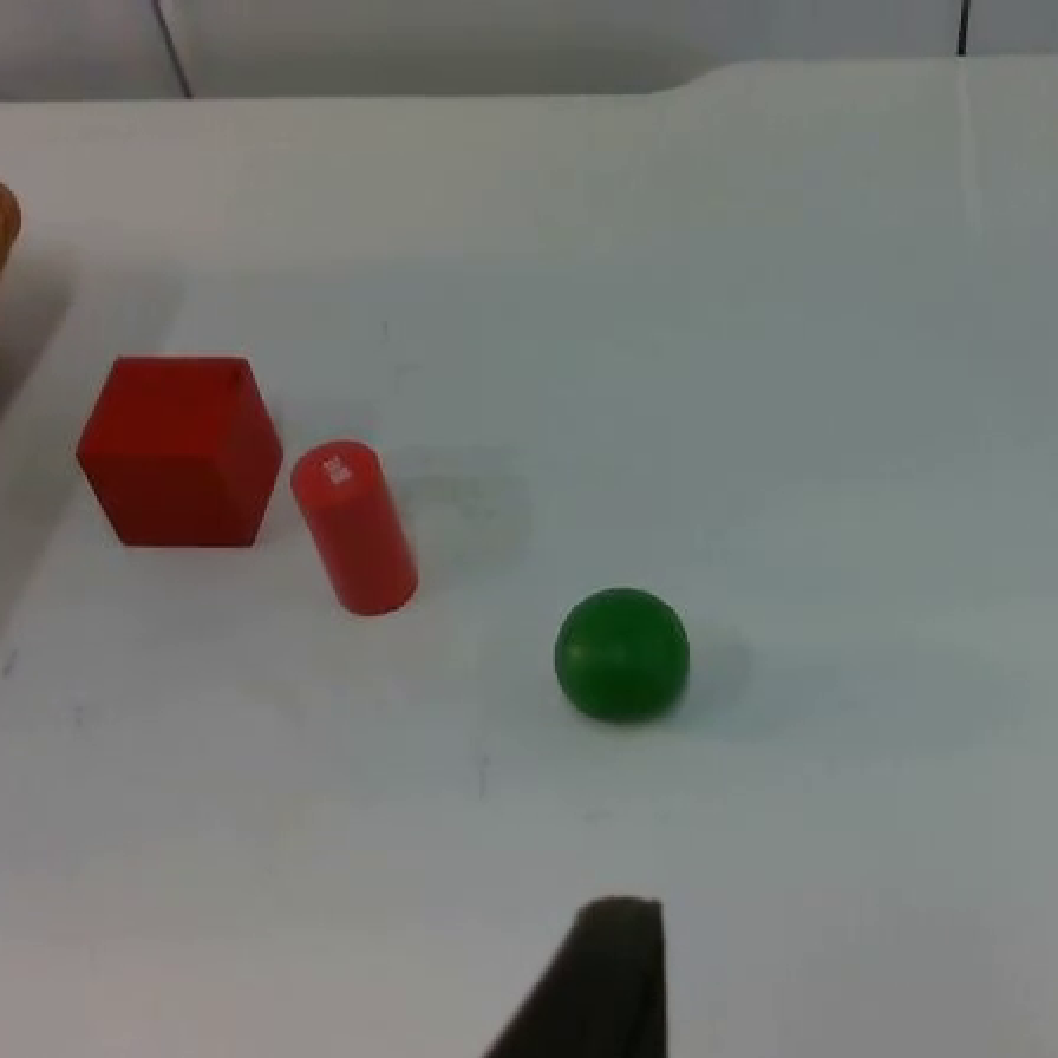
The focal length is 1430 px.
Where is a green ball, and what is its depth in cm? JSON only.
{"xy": [619, 648], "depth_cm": 44.7}
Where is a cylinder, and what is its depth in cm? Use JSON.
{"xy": [341, 490], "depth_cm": 46.0}
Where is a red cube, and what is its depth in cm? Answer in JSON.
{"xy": [178, 449], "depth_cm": 48.9}
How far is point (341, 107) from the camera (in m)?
0.707
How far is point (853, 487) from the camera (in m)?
0.533
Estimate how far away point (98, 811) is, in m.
0.454
